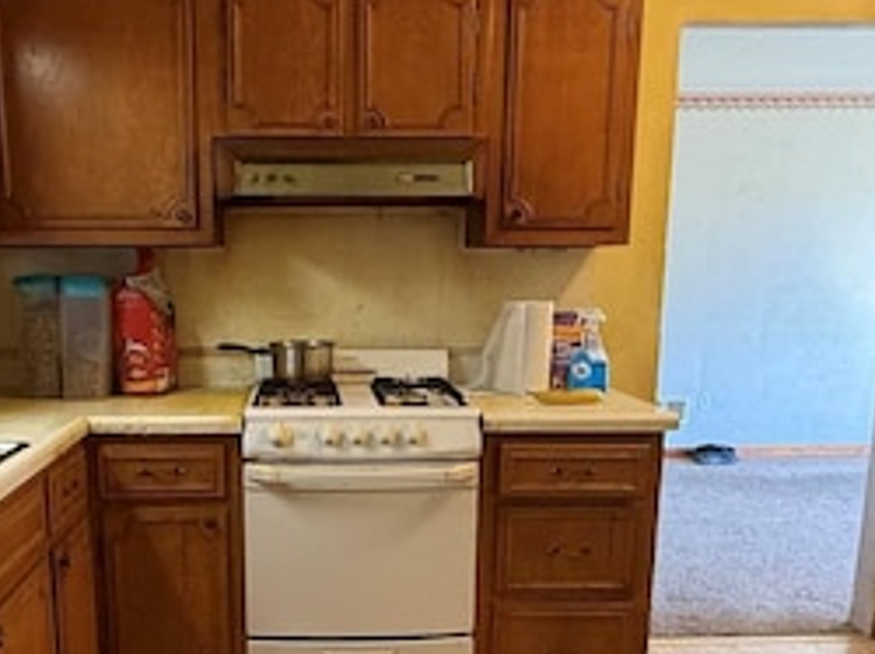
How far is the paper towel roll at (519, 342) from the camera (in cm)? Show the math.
Endpoints: (514, 300), (514, 395)
Actual size: about 28.1 cm
Apparent size = 395 - 300 = 95 px
Focal length: about 890 px
Depth = focal length * actual size / apparent size = 890 * 28.1 / 95 = 263.3 cm
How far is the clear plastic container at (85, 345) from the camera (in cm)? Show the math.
Endpoints: (83, 275), (86, 399)
Actual size: about 35.4 cm
Apparent size = sqrt((86 - 83)^2 + (399 - 275)^2) = 124 px
Depth = focal length * actual size / apparent size = 890 * 35.4 / 124 = 254.1 cm
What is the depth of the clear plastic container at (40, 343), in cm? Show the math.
Endpoints: (36, 273), (39, 398)
Actual size: about 36.1 cm
Apparent size = sqrt((39 - 36)^2 + (398 - 273)^2) = 125 px
Depth = focal length * actual size / apparent size = 890 * 36.1 / 125 = 257.0 cm
